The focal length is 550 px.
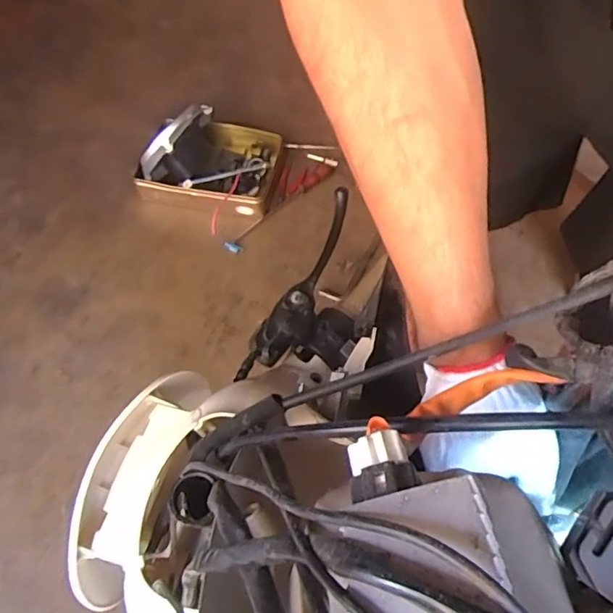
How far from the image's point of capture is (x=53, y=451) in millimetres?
986

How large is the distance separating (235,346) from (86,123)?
0.886m

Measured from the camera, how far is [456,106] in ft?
0.938

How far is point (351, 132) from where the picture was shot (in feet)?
0.938

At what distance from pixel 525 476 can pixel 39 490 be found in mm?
881

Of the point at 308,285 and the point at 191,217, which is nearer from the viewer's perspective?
the point at 308,285

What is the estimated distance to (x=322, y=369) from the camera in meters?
0.552

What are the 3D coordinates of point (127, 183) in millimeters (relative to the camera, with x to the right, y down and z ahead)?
(-445, -305, 1363)

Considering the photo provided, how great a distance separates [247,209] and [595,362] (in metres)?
1.046

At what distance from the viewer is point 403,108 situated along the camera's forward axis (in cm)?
27.4

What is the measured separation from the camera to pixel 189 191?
1.257 metres

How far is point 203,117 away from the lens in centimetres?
124.2

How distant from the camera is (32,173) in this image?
55.11 inches

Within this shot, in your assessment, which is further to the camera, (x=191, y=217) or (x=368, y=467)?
(x=191, y=217)

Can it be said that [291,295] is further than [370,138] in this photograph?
Yes

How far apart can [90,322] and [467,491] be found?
1.083 metres

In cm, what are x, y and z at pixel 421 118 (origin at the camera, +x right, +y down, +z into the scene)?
(5.8, -9.5, 27.8)

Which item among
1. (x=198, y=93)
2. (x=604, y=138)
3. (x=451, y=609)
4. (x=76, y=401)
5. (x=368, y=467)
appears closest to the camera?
(x=451, y=609)

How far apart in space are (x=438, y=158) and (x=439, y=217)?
3.1cm

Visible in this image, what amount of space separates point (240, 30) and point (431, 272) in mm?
1718

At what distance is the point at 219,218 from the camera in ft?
3.991

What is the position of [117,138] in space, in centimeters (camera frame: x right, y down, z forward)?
(-51.8, -46.1, 150.9)

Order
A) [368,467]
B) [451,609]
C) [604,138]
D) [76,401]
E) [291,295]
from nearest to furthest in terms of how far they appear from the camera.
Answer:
[451,609], [368,467], [604,138], [291,295], [76,401]
